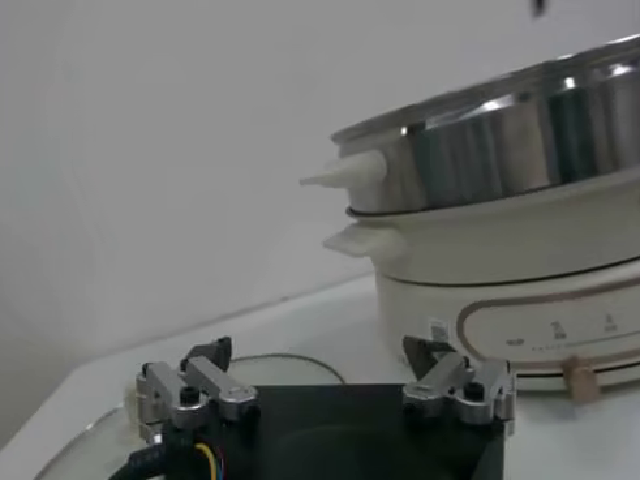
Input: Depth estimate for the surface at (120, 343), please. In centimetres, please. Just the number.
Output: 67.2
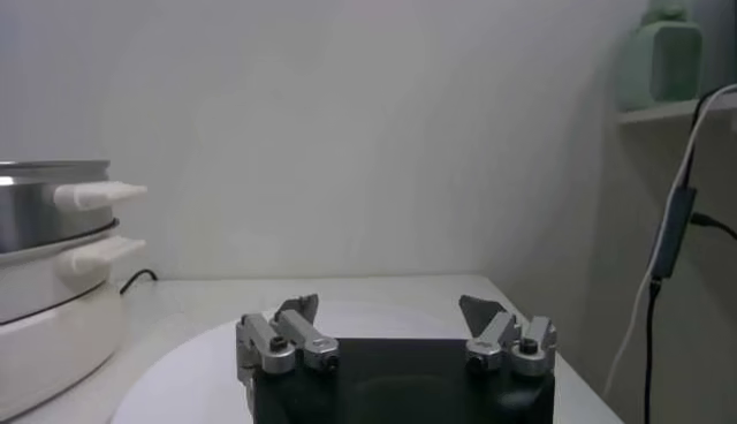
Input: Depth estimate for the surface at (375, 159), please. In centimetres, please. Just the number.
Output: 66.2
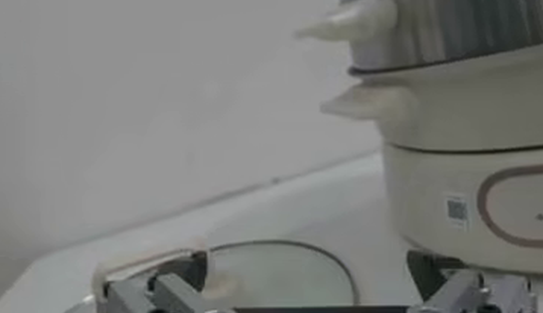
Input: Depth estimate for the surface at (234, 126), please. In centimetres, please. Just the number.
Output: 69.7
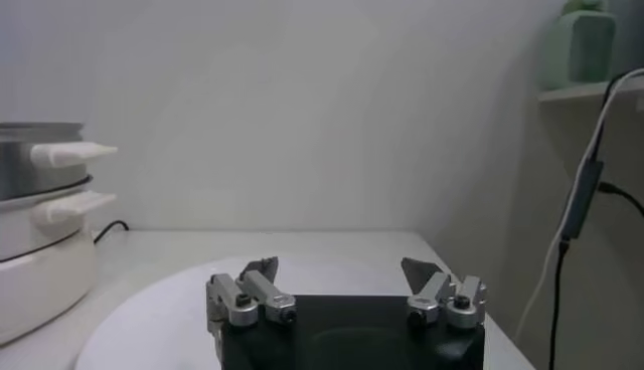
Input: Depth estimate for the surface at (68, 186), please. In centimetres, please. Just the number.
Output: 34.4
